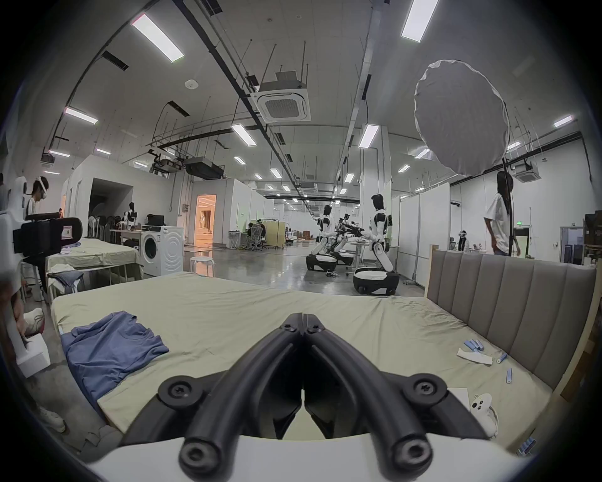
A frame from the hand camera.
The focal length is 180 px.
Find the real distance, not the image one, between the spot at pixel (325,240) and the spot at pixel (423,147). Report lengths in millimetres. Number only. 6621
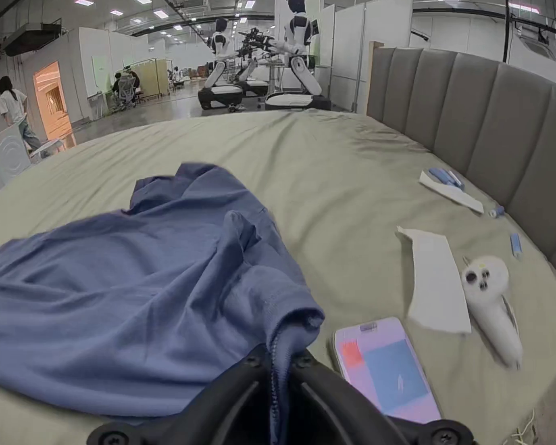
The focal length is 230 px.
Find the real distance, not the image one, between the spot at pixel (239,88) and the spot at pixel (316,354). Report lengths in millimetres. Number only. 4128
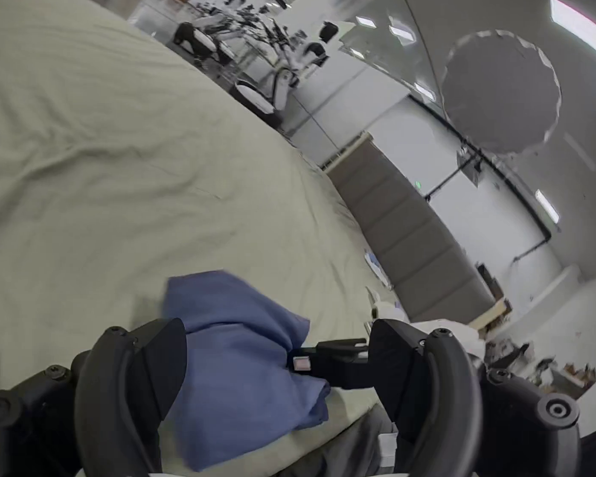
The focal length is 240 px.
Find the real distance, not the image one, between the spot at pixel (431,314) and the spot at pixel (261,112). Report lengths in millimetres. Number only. 2437
